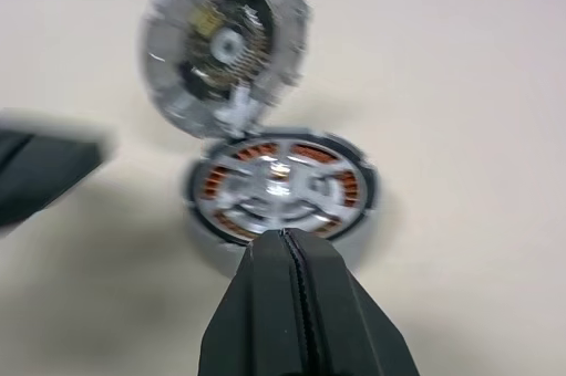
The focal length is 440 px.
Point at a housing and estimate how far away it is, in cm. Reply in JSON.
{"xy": [280, 194], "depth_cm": 20.7}
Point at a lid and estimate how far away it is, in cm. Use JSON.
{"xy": [224, 39], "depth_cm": 20.9}
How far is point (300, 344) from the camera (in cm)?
6.4
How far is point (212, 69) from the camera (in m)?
0.21
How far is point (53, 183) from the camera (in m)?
0.12
